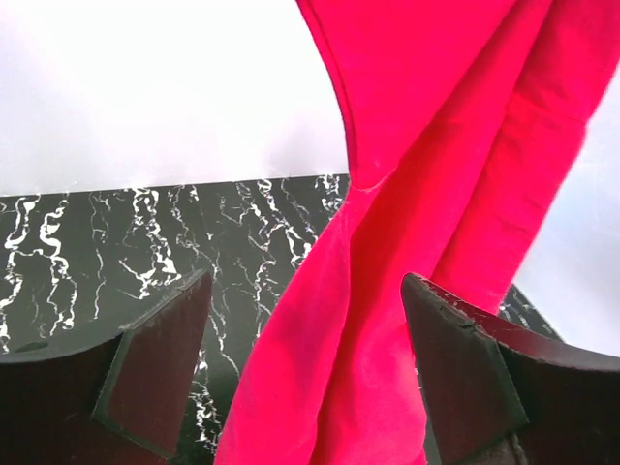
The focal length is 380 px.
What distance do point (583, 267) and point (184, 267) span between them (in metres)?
0.64

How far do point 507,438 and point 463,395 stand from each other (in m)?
0.02

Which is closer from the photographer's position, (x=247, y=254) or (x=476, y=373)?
(x=476, y=373)

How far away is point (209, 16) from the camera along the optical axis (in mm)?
486

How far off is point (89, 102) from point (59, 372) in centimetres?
55.6

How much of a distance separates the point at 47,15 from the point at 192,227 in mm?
316

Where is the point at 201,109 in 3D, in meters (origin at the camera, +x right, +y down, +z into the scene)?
(-0.168, -0.194, 0.578)

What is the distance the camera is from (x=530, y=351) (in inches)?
2.93

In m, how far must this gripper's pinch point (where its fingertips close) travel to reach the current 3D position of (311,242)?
0.49

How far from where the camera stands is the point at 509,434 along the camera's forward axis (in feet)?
0.24

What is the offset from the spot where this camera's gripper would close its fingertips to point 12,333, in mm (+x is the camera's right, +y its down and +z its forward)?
(-342, 93, 280)

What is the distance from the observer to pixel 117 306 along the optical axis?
1.581 feet

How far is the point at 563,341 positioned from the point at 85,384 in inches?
28.83

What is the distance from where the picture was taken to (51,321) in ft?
1.48

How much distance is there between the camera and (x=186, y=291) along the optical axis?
119 millimetres

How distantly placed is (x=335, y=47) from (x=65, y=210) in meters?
0.58

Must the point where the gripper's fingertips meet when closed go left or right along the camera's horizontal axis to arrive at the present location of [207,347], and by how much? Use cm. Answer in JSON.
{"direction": "left", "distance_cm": 12.8}

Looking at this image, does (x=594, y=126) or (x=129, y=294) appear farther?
(x=594, y=126)

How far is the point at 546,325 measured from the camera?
2.078 feet

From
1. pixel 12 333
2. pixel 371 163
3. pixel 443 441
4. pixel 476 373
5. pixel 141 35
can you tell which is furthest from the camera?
pixel 141 35

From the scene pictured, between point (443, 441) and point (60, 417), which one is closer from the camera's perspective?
point (60, 417)

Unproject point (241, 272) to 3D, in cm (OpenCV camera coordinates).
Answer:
(-10.4, 5.5, 56.5)

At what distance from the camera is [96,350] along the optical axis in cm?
7.1

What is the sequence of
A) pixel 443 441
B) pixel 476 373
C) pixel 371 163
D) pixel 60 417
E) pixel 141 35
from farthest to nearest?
pixel 141 35 > pixel 371 163 > pixel 443 441 > pixel 476 373 > pixel 60 417

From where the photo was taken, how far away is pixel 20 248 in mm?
507

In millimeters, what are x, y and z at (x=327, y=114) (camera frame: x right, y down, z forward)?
(30, -217, 675)

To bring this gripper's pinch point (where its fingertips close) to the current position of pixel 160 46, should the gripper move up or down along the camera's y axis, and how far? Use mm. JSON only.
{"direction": "up", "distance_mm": 267}
